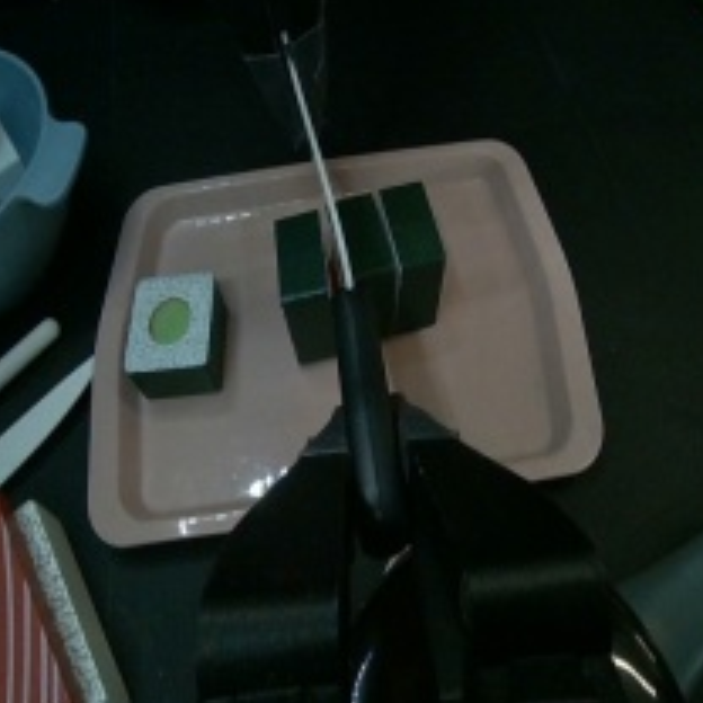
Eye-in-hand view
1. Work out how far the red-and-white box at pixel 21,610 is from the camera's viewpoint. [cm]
19
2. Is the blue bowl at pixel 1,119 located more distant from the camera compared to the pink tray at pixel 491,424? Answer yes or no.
Yes.
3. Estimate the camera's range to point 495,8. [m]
0.37
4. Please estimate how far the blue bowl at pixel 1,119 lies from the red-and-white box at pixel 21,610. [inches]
9
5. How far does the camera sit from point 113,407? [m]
0.24
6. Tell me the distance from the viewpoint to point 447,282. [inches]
11
